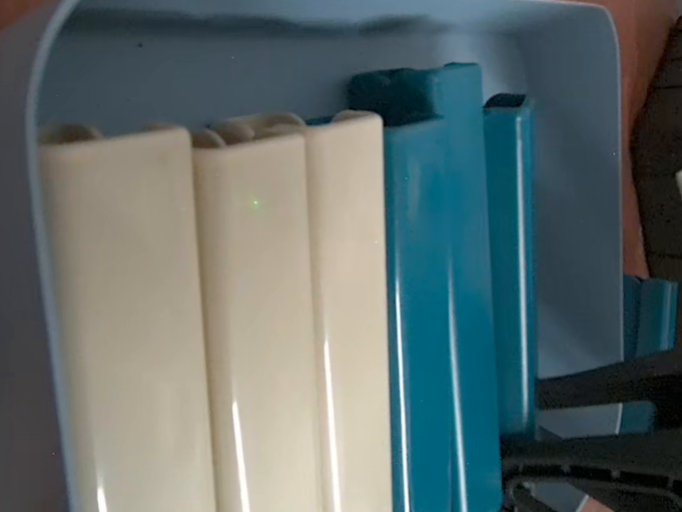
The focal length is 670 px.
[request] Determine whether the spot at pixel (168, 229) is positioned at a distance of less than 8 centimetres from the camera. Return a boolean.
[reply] False
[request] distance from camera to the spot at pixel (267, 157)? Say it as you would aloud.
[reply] Thirteen centimetres.
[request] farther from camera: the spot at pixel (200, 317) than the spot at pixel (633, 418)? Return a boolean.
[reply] False
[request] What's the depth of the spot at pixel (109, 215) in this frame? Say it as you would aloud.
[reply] Ten centimetres.
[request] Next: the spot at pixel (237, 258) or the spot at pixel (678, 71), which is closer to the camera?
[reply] The spot at pixel (237, 258).
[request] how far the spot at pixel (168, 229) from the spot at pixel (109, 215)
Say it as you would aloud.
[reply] One centimetre.
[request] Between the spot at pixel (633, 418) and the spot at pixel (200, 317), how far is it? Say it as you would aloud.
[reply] Twenty-one centimetres.
